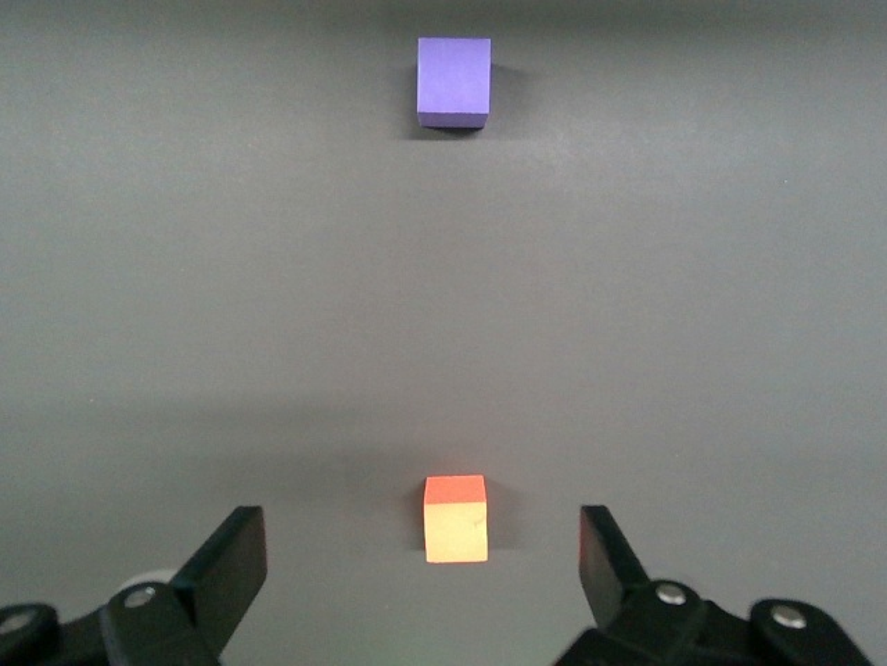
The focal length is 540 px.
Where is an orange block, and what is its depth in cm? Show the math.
Position in the image: (455, 518)
Endpoints: (455, 476), (455, 562)
Size in the image = 562 - 476 = 86 px
Physical size: about 8.3 cm
Depth = focal length * physical size / size in the image = 540 * 8.3 / 86 = 52.1 cm
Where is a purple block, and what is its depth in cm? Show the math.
Position in the image: (455, 81)
Endpoints: (416, 83), (489, 83)
Size in the image = 489 - 416 = 73 px
Physical size: about 6.2 cm
Depth = focal length * physical size / size in the image = 540 * 6.2 / 73 = 45.9 cm
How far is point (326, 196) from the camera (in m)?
0.524
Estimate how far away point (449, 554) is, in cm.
52.4
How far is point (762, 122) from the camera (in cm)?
50.9
